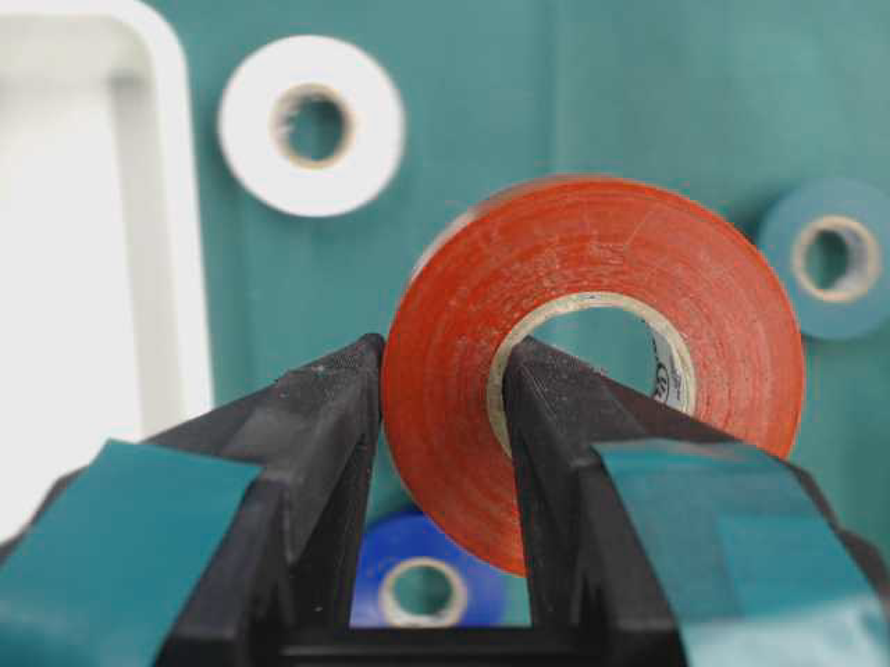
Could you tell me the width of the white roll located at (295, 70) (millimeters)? roughly 80 mm
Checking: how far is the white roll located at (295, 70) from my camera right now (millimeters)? roughly 382 mm
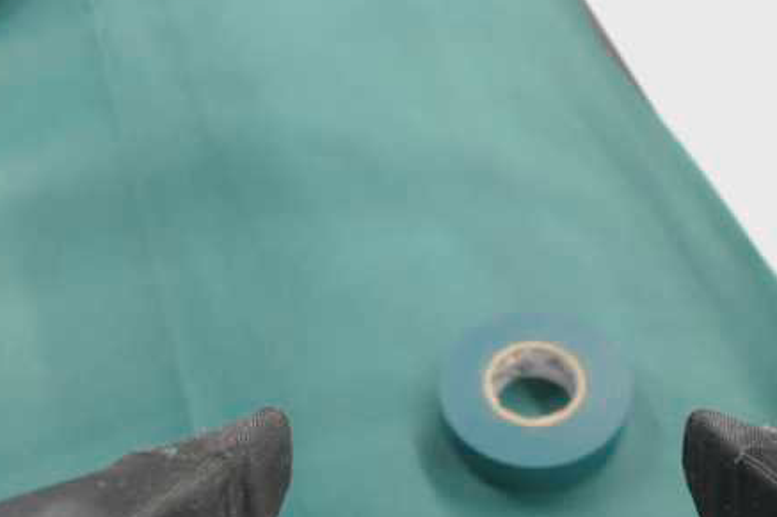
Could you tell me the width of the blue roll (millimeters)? roughly 71 mm
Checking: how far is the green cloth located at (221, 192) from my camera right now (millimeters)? roughly 503 mm
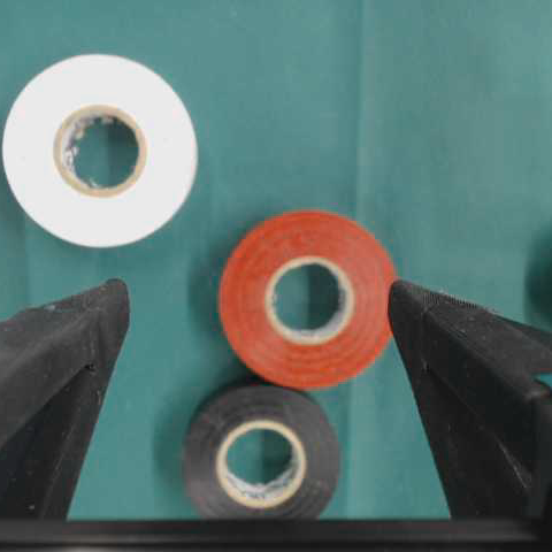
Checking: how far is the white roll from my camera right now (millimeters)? roughly 295 mm
